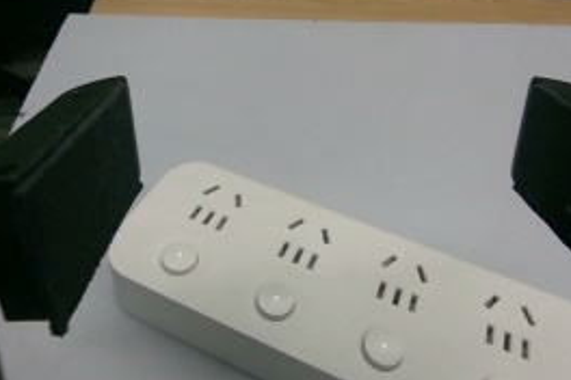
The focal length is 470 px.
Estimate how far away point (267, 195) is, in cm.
22.3
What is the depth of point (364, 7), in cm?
47.5
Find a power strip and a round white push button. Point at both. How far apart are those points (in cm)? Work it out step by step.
Power strip: at (308, 296), depth ≈ 18.5 cm
Round white push button: at (381, 344), depth ≈ 17.1 cm
Offset in the image plane ≈ 2.9 cm
Depth offset = 18.5 − 17.1 = 1.4 cm
Total distance = √(offset in the image plane² + depth offset²) = √(2.9² + 1.4²) = 3.2 cm
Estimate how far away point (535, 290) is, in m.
0.194
